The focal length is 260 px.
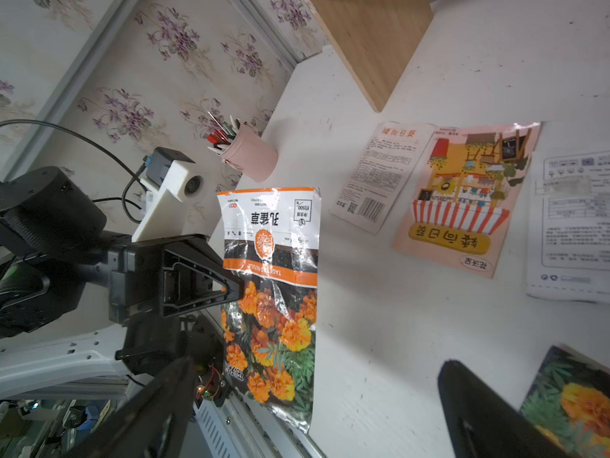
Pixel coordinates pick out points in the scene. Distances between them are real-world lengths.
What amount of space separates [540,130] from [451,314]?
0.695ft

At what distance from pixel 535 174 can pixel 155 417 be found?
352mm

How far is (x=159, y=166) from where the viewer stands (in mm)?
230

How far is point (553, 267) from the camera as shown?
222 millimetres

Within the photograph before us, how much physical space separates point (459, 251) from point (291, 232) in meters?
0.203

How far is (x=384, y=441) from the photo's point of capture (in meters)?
0.258

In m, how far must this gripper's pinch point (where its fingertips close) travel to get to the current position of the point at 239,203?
0.156

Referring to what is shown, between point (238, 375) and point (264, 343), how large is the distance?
5.1 centimetres

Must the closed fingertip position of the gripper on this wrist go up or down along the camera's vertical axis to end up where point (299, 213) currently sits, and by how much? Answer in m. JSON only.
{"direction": "up", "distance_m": 0.060}

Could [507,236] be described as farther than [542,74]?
No

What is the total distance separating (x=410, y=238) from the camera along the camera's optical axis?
32.3 cm

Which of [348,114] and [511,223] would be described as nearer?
[511,223]

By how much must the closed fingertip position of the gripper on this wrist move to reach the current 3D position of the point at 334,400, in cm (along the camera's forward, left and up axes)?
(21.3, -3.2, -14.2)

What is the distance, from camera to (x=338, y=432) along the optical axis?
29.2cm

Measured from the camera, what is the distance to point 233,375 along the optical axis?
9.14 inches

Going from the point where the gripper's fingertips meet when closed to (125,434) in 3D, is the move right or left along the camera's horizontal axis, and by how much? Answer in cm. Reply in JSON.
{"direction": "left", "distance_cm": 4.8}

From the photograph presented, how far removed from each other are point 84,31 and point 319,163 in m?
0.558

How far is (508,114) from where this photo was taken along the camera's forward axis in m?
0.303

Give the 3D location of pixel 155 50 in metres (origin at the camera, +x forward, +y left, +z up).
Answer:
(0.630, 0.363, 0.404)

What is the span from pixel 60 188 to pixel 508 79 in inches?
19.70

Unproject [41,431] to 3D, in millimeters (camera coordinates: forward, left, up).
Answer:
(903, 899, -644)

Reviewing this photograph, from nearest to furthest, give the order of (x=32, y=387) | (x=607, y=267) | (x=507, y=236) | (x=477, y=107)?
(x=607, y=267), (x=507, y=236), (x=477, y=107), (x=32, y=387)

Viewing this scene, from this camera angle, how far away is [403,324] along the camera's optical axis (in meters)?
0.289

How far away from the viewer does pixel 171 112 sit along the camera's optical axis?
67.3cm

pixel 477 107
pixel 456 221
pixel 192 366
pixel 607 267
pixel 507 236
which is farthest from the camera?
pixel 477 107

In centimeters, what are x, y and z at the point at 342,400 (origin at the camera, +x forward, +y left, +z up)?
(30.1, -4.5, -18.7)

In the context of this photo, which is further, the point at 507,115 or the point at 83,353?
the point at 83,353
